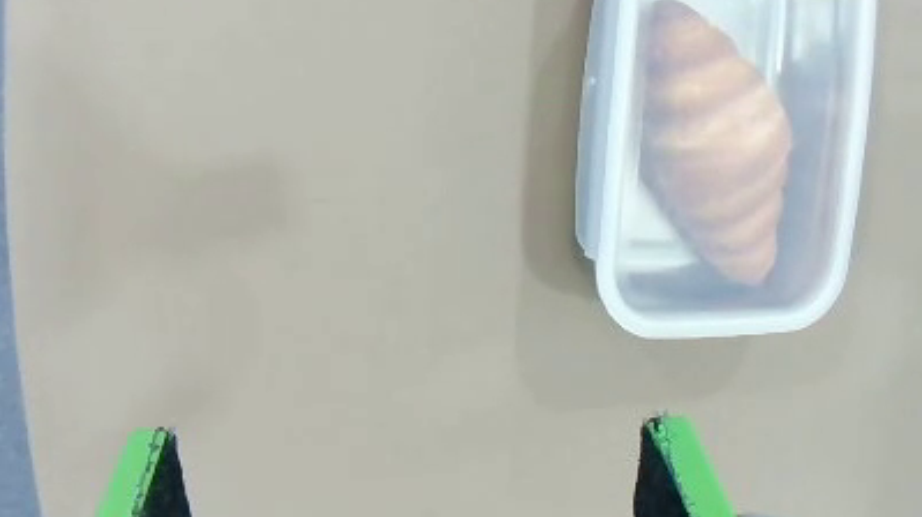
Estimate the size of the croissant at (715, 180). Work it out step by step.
True size ~ 12.2 cm
Edge pixels: (713, 265), (720, 30)
Size in the image = sqrt((720 - 713)**2 + (265 - 30)**2) = 235 px
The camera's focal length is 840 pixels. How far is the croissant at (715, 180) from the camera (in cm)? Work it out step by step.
Distance from the camera = focal length * true size / size in the image = 840 * 12.2 / 235 = 43.6 cm
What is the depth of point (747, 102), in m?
0.413
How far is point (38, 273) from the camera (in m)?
0.361
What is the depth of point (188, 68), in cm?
35.7
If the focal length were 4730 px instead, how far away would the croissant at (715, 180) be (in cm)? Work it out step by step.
Distance from the camera = focal length * true size / size in the image = 4730 * 12.2 / 235 = 245.6 cm
